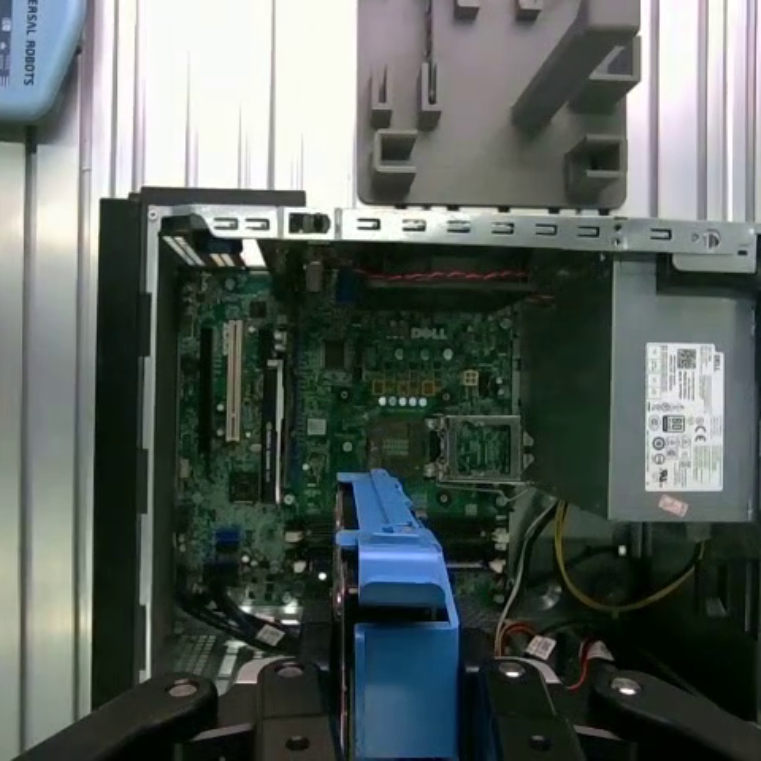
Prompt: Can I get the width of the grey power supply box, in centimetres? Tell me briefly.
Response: Close to 14.6 cm.

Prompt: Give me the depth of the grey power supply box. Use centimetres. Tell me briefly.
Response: Estimated at 32.7 cm.

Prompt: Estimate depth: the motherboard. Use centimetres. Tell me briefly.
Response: 45.5 cm from the camera.

